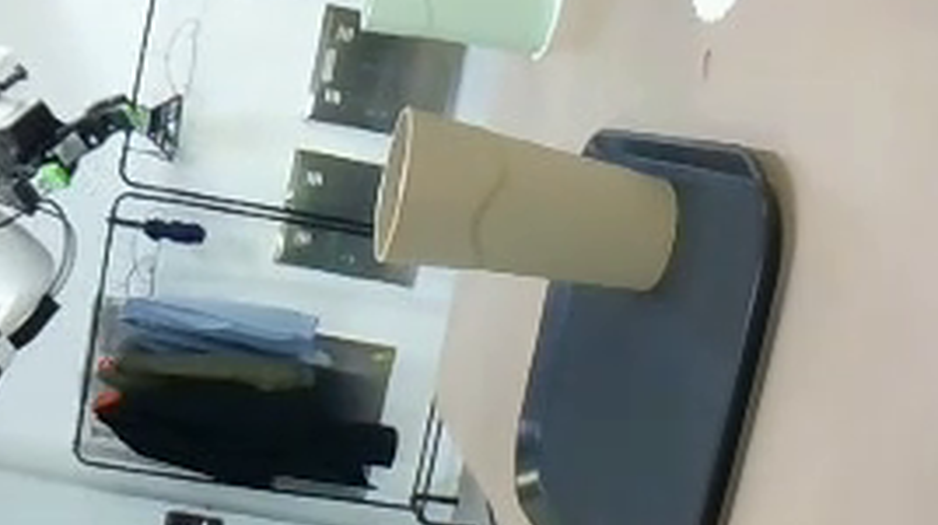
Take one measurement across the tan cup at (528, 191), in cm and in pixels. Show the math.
Physical size ≈ 7.0 cm
Edges: (519, 273), (534, 144)
Size in pixels = √((534 - 519)² + (273 - 144)²) = 130 px
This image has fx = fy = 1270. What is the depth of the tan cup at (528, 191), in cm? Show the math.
Depth = focal length · physical size / size in pixels = 1270 · 7.0 / 130 = 68.4 cm
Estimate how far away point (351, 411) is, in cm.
442.9
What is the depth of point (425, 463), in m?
4.460
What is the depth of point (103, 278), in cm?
433.8
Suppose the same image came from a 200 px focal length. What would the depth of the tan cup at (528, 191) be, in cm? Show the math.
Depth = focal length · physical size / size in pixels = 200 · 7.0 / 130 = 10.8 cm
